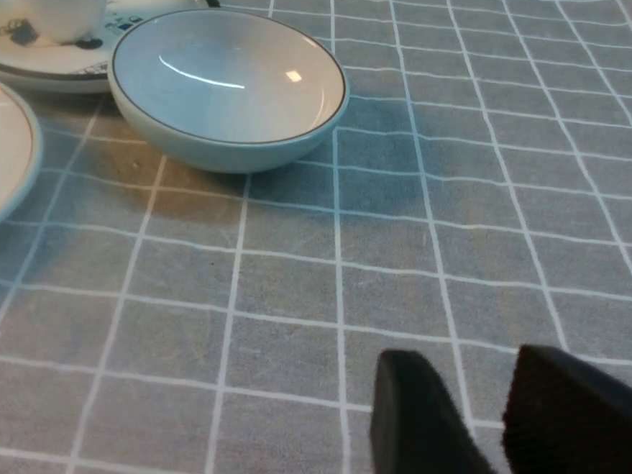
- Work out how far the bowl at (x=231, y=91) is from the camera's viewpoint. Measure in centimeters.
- 39.2 centimeters.
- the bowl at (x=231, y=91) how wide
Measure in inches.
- 4.8 inches.
